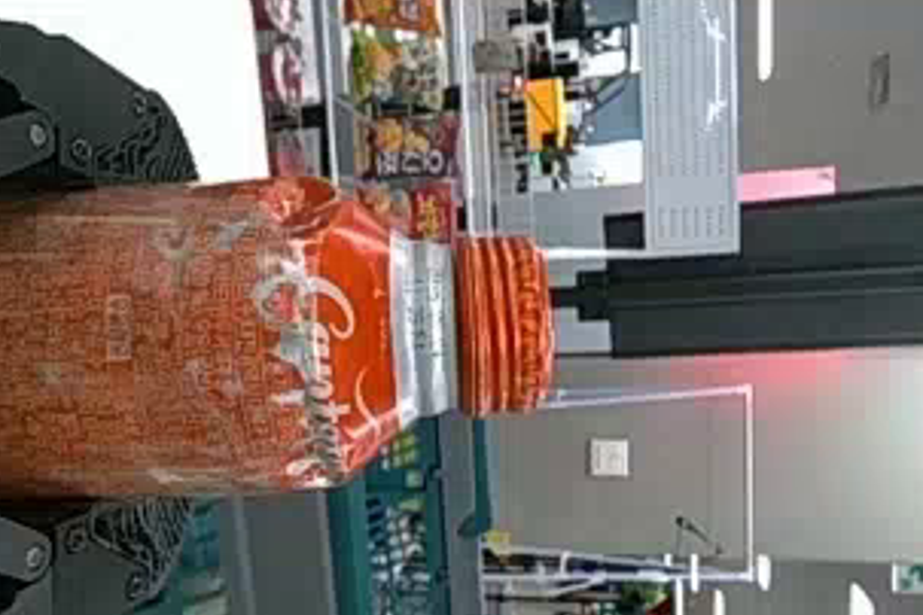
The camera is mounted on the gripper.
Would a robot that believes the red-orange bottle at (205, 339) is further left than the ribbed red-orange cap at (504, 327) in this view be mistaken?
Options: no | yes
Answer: no
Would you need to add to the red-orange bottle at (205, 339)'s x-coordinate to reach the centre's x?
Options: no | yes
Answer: yes
